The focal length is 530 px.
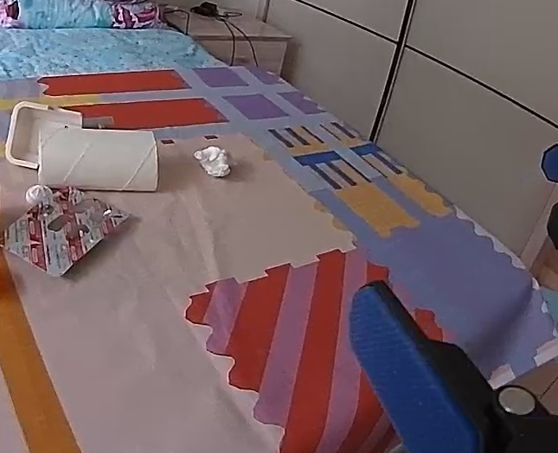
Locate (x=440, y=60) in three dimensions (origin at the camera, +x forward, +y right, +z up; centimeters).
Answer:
(168.5, 57.0, 52.8)

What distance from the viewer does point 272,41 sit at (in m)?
1.976

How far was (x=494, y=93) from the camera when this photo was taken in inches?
61.74

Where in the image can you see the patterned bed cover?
(125, 373)

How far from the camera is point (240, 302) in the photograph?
1.068 feet

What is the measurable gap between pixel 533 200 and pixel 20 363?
1.607m

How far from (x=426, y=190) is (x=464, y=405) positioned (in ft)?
1.476

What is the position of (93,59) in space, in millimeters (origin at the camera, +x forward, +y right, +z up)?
(1214, -453, 415)

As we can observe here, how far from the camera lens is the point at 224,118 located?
524mm

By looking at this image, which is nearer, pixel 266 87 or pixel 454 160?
pixel 266 87

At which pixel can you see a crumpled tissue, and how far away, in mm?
[216,161], 430 mm

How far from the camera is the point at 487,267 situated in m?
0.432

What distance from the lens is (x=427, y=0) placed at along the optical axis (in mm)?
1659

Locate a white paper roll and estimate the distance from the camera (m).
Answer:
(97, 158), 0.363 m

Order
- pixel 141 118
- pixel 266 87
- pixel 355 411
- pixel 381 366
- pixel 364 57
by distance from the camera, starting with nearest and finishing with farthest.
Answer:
1. pixel 381 366
2. pixel 355 411
3. pixel 141 118
4. pixel 266 87
5. pixel 364 57

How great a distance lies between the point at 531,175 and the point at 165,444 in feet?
5.130

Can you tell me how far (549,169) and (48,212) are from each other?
1.008 ft

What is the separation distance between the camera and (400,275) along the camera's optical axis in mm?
393

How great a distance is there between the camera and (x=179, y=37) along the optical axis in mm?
1559

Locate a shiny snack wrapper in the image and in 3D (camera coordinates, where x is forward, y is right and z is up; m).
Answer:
(67, 236), at (0.315, -0.132, -0.008)

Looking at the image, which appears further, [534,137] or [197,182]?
[534,137]
